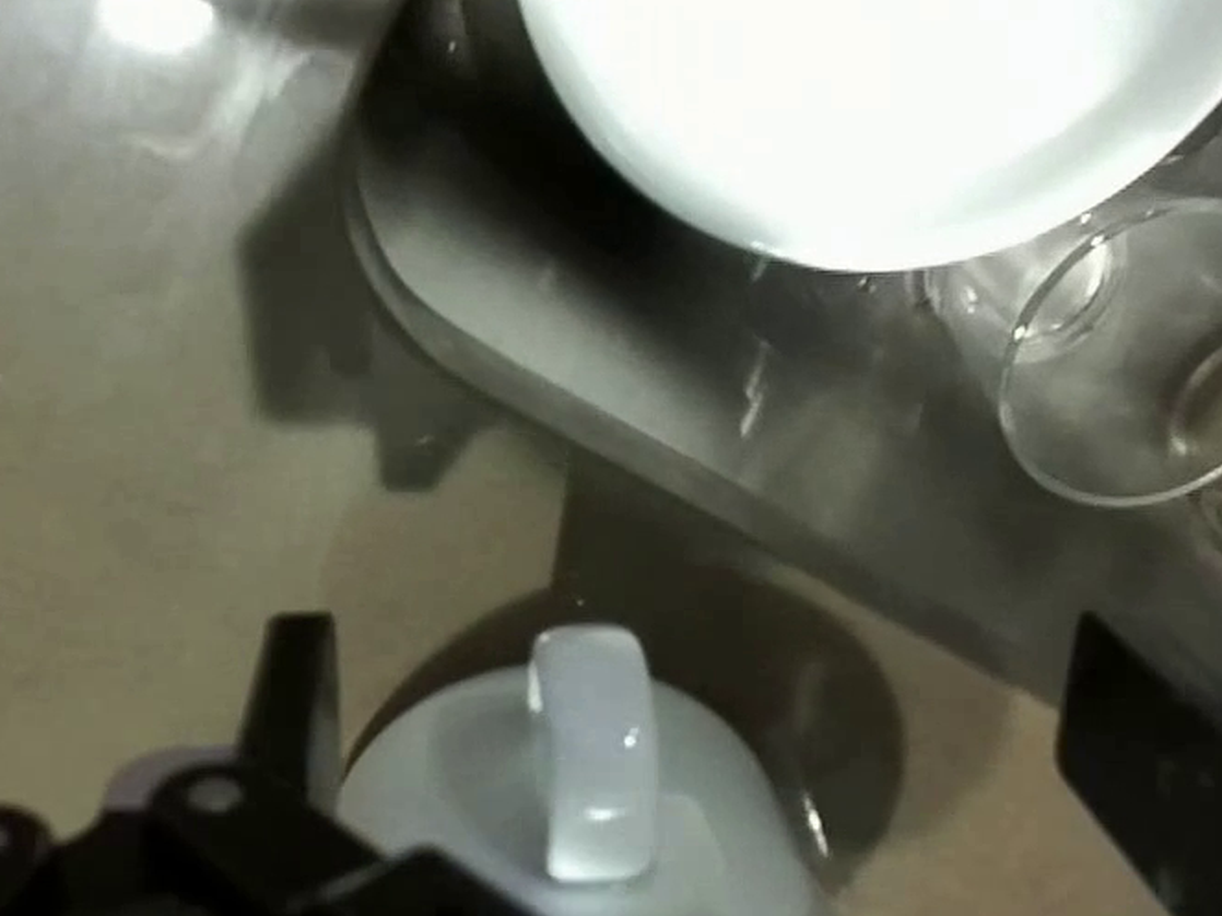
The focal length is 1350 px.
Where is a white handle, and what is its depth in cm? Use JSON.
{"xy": [590, 681], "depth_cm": 15.7}
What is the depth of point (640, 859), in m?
0.162
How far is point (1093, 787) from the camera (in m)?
0.154
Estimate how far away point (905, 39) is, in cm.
28.7
